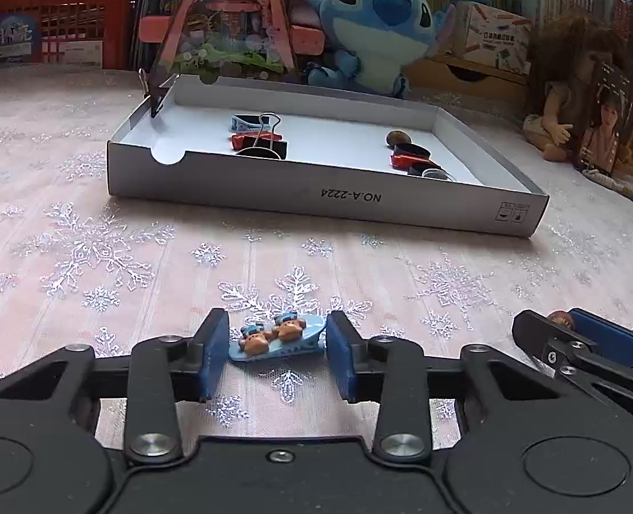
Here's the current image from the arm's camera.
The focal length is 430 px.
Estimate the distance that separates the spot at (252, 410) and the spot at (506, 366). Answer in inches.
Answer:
~3 inches
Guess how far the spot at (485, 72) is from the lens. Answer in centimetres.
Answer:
~59 centimetres
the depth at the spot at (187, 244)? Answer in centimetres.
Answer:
~22 centimetres
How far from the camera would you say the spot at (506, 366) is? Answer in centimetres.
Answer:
~9 centimetres
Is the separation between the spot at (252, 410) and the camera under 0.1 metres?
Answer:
no
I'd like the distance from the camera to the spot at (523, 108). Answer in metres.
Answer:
~0.61 metres
